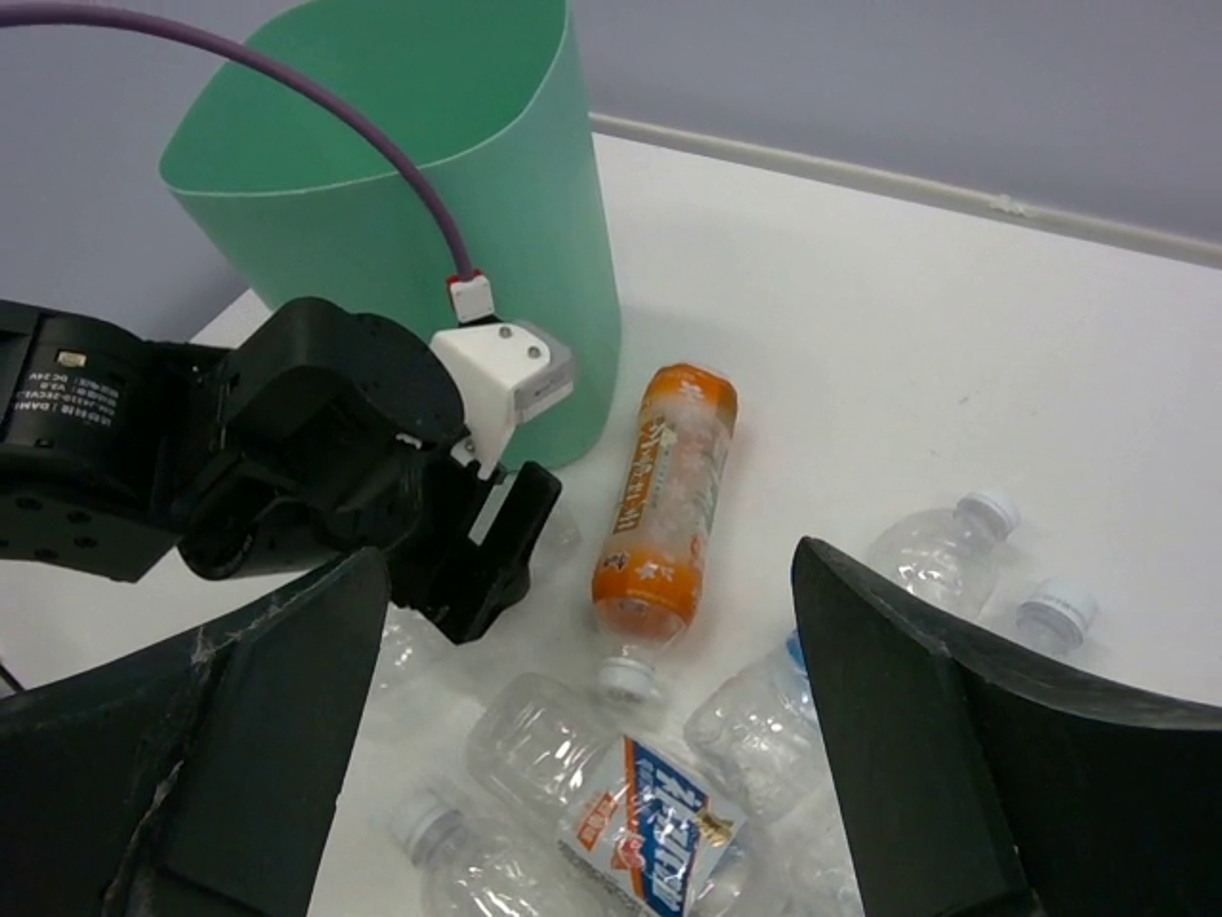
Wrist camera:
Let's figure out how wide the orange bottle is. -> about 5.4 centimetres
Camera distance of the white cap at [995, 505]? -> about 42.2 centimetres
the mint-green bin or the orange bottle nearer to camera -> the orange bottle
